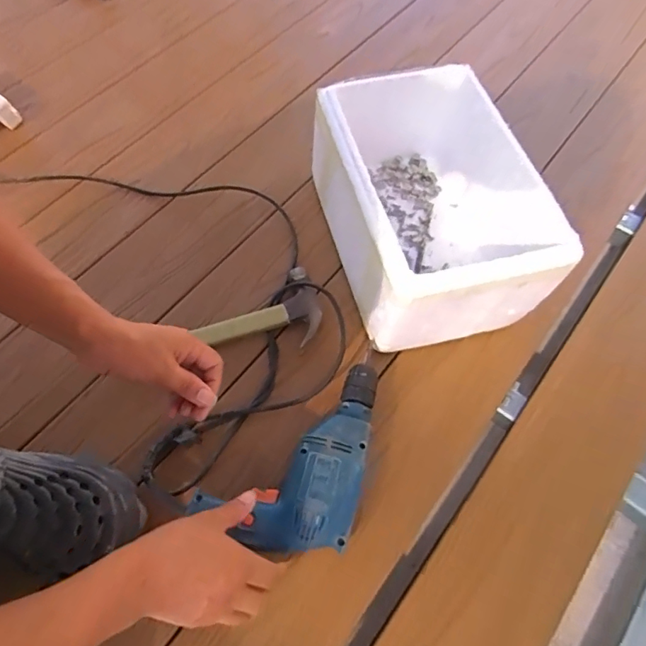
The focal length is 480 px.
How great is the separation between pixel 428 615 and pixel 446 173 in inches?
23.88

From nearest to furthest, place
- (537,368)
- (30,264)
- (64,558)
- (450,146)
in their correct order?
(30,264), (64,558), (450,146), (537,368)

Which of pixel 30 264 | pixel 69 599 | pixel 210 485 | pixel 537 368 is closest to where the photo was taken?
pixel 69 599

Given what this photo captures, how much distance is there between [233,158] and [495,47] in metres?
0.648

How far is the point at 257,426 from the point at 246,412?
0.023 metres

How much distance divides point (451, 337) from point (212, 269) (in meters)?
0.349

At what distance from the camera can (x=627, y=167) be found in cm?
87.5

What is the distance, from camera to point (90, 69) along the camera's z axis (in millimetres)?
883

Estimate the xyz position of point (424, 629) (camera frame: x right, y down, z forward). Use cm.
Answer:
(10.7, 33.7, 53.7)

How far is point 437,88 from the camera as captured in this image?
683mm

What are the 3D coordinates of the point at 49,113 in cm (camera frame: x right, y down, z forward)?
(-49.1, -37.3, 82.2)

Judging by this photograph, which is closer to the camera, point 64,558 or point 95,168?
point 64,558

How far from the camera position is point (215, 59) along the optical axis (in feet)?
3.024

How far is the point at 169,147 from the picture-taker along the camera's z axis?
0.792 meters

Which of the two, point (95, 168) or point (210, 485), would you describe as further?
point (95, 168)

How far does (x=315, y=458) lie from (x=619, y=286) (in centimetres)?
56.2

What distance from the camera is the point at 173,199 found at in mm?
746

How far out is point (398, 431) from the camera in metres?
0.614

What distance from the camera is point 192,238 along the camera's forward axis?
2.381 ft

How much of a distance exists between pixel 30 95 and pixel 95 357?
0.689 m

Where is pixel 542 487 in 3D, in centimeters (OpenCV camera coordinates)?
(26.9, 20.6, 62.6)

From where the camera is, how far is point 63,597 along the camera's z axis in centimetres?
33.7
